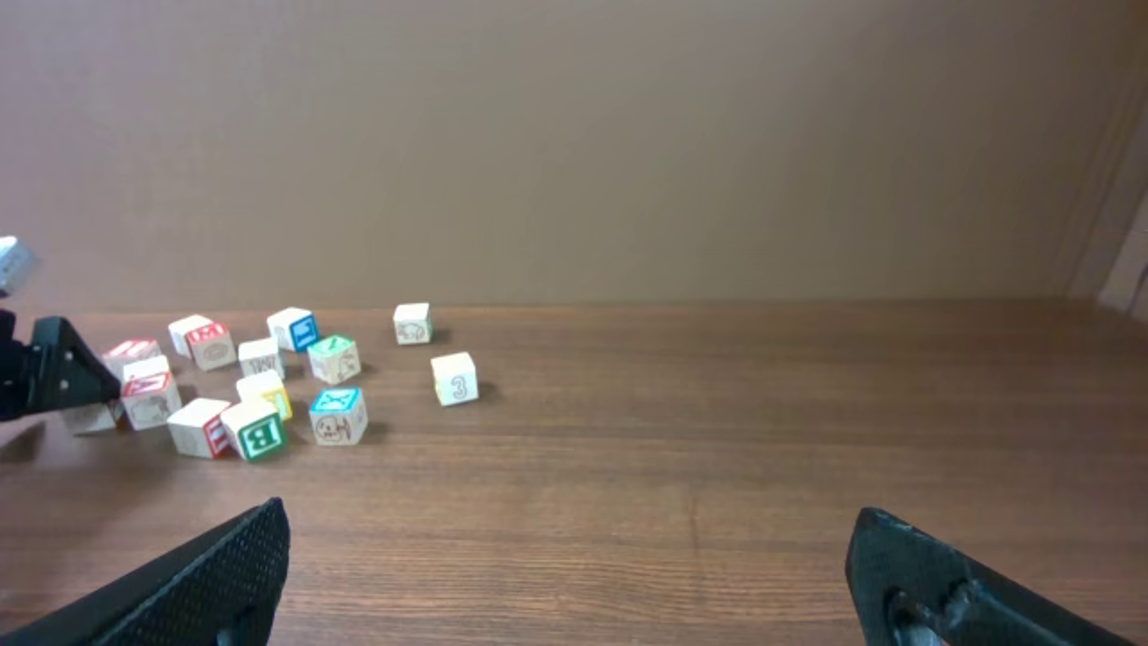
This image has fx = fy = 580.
The baseball cube seen at (341, 406) width?
A. 3.8 cm
B. 2.5 cm
C. 1.7 cm
A.
